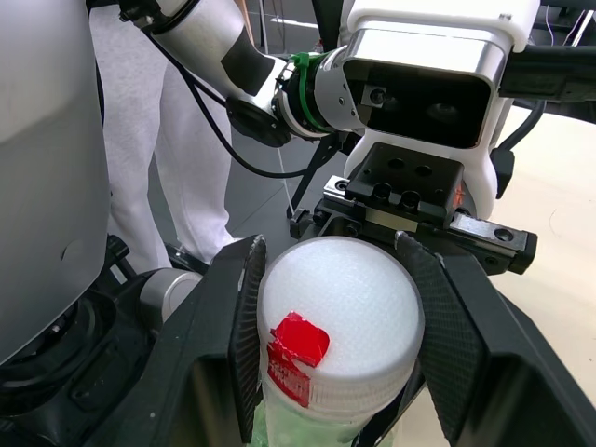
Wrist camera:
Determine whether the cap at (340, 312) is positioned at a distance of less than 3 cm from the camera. no
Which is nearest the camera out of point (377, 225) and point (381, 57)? point (381, 57)
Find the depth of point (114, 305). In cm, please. 37.7 cm
